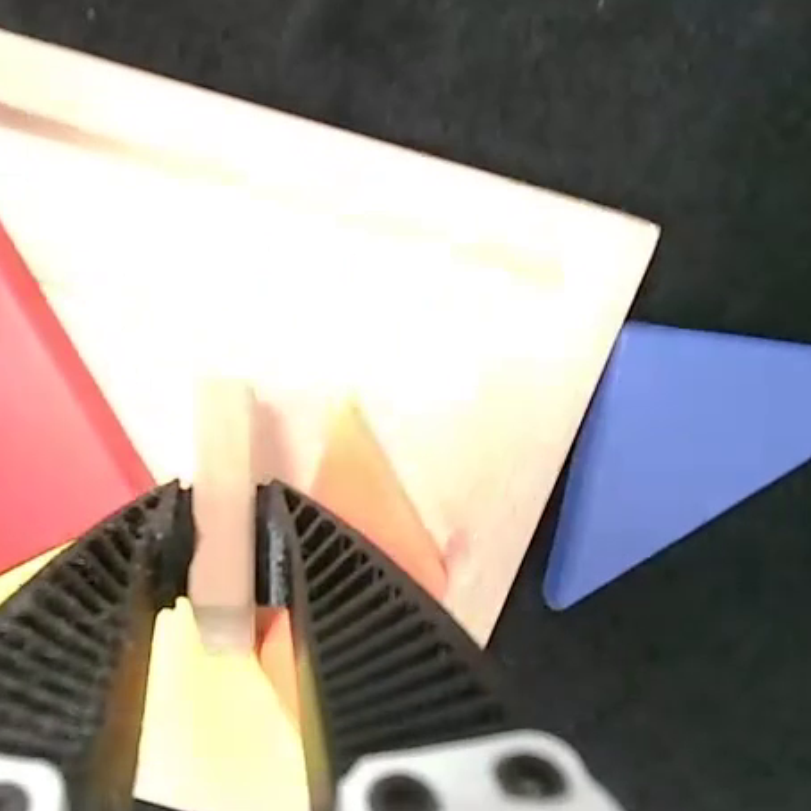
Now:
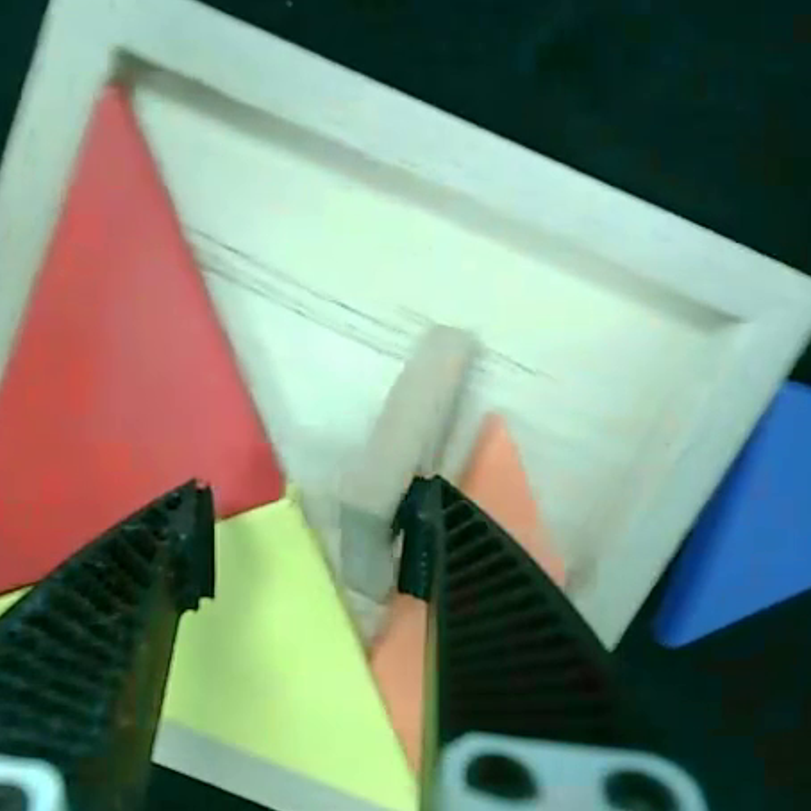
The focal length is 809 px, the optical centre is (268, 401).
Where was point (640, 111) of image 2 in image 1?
[439, 77]
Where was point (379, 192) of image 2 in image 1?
[195, 188]
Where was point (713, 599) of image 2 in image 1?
[592, 554]
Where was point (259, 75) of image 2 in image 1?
[56, 90]
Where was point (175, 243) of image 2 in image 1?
[2, 264]
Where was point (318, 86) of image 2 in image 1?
[115, 93]
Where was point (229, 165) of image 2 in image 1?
[45, 180]
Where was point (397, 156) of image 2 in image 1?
[204, 151]
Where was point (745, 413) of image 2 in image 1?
[590, 362]
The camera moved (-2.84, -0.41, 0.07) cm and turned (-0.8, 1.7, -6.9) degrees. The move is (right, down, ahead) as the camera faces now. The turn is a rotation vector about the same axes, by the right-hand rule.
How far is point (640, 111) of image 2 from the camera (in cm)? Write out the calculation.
Match in image 1: (439, 77)
Lens distortion: small
With the camera's turn undone = (439, 77) rotated by (0.8, -1.7, 6.9) degrees = (453, 87)
Parallax in x = 453 - 640 = -187 px
Pixels from centre = 453 - 268 = 185 px
Depth = (focal length · move right - pixels from centre · move ahead) / parallax = (809 · (-2.84) - 185 · 0.07) / (-187) = (-2297.56 - 12.95) / (-187) = -2310.51 / (-187) = 12.4 cm
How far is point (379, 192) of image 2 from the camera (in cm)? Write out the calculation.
Match in image 1: (195, 188)
Lens distortion: small
With the camera's turn undone = (195, 188) rotated by (0.8, -1.7, 6.9) degrees = (197, 167)
Parallax in x = 197 - 379 = -182 px
Pixels from centre = 197 - 268 = -71 px
Depth = (focal length · move right - pixels from centre · move ahead) / parallax = (809 · (-2.84) - (-71) · 0.07) / (-182) = (-2297.56 - (-4.97)) / (-182) = -2292.59 / (-182) = 12.6 cm
